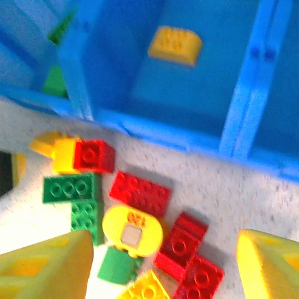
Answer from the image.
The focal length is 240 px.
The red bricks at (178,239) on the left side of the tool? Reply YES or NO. NO
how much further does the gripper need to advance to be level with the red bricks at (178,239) approx. 4.2 in
